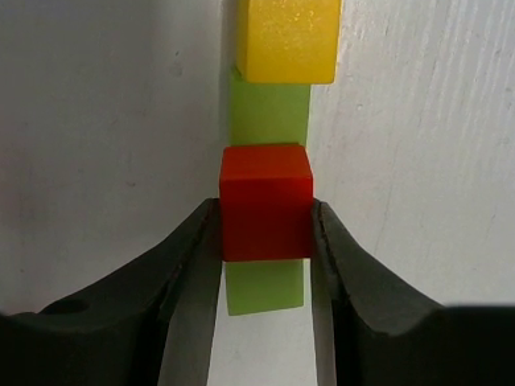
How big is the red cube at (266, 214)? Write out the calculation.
Physical size: about 3.4 cm
Edge pixels: (264, 144), (268, 259)
Size in the image = sqrt((268 - 264)^2 + (259 - 144)^2) = 115 px
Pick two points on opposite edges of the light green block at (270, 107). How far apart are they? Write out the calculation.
Physical size: about 2.3 cm
Edge pixels: (230, 107), (308, 107)
Size in the image = 308 - 230 = 78 px
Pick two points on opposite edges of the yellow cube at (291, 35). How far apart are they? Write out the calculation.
Physical size: about 2.7 cm
Edge pixels: (238, 34), (337, 37)
Size in the image = sqrt((337 - 238)^2 + (37 - 34)^2) = 99 px
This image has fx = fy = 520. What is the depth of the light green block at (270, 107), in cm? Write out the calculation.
Depth = focal length * physical size / size in the image = 520 * 2.3 / 78 = 15.3 cm
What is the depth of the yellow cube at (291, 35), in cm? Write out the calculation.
Depth = focal length * physical size / size in the image = 520 * 2.7 / 99 = 14.2 cm
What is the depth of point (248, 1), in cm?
13.3
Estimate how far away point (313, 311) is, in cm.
13.7
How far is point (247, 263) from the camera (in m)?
0.159
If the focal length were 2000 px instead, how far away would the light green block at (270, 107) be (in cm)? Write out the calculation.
Depth = focal length * physical size / size in the image = 2000 * 2.3 / 78 = 59.0 cm
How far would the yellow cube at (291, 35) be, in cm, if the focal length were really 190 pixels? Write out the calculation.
Depth = focal length * physical size / size in the image = 190 * 2.7 / 99 = 5.2 cm
